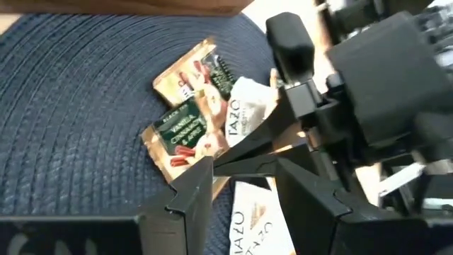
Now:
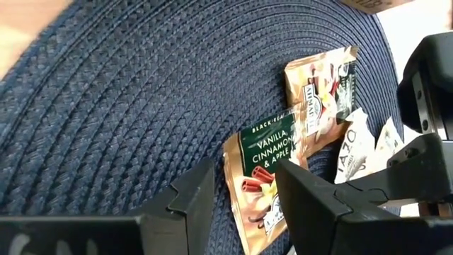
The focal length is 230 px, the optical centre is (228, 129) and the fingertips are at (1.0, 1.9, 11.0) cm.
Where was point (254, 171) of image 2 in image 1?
[176, 150]
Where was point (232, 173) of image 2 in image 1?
[159, 156]
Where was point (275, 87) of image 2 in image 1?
[155, 102]
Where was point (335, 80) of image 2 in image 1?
[205, 71]
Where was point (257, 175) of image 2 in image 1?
[181, 152]
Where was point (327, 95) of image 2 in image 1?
[203, 86]
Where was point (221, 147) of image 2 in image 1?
[138, 140]
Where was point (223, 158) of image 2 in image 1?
[145, 146]
